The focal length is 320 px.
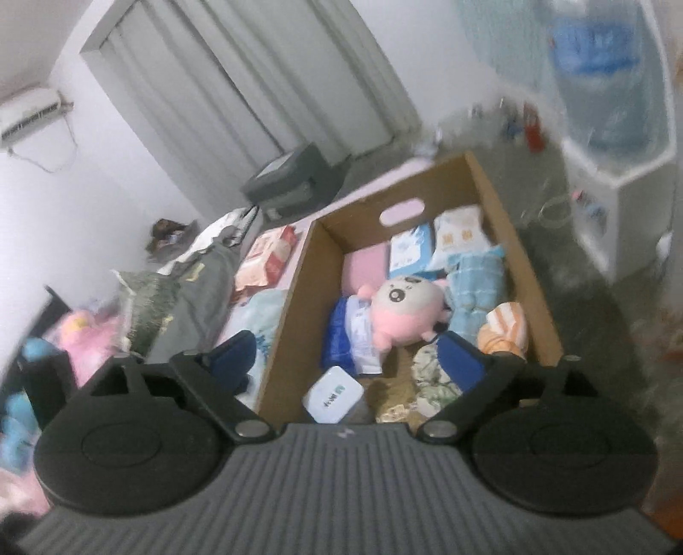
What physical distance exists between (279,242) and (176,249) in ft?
7.502

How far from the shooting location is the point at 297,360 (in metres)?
0.374

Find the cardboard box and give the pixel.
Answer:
[529,273]

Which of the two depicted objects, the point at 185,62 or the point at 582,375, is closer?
the point at 582,375

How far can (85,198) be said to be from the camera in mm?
2124

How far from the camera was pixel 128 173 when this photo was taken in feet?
8.010

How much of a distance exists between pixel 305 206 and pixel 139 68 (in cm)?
210.9

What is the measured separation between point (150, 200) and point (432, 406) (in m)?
3.176

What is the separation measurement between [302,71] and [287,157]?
714 millimetres

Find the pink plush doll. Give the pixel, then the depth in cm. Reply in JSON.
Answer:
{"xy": [406, 311], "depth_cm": 34.6}

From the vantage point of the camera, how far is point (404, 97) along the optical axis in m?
2.116

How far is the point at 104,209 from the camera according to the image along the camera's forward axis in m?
2.303

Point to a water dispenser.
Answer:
(619, 179)

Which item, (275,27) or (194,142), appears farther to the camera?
(194,142)

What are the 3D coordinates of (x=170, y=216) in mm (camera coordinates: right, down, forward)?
(-1730, -434, 2762)

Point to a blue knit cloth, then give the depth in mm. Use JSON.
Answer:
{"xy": [478, 281], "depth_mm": 342}

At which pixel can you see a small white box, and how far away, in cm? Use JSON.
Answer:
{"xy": [333, 395], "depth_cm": 32.4}

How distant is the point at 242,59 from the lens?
2034mm

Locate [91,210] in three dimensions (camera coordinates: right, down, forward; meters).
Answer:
(-2.303, -0.453, 2.162)

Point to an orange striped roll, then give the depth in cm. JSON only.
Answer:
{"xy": [503, 329], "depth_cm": 27.2}

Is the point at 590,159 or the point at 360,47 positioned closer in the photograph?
the point at 590,159

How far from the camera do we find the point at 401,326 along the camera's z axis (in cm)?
34.4

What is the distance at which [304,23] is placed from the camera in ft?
5.935
